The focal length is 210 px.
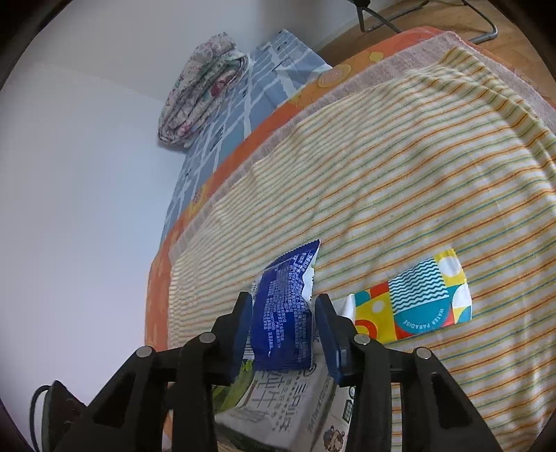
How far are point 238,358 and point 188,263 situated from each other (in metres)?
0.310

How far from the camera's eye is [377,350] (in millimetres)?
67

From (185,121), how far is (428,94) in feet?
4.244

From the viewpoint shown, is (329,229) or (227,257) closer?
(329,229)

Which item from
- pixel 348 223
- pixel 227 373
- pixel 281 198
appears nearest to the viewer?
pixel 227 373

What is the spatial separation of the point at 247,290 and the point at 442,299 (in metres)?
0.172

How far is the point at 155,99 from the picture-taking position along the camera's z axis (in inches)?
47.23

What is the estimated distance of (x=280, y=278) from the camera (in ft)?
0.475

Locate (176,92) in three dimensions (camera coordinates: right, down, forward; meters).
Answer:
(-0.562, -0.812, 0.854)

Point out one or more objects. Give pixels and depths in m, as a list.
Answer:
- colourful patterned packet (413, 302): 0.092 m
- striped blanket (417, 167): 0.115 m
- blue snack wrapper (283, 313): 0.127 m

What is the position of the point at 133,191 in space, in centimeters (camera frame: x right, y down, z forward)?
(-76.5, -26.4, 91.6)

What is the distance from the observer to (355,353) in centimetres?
7.1

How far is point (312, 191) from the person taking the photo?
0.599 ft

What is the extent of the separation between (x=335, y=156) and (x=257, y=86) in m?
0.581

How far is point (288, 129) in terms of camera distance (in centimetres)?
23.7

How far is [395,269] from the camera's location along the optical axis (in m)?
0.112

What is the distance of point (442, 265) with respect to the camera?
9.0 cm

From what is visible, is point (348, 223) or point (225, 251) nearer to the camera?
point (348, 223)
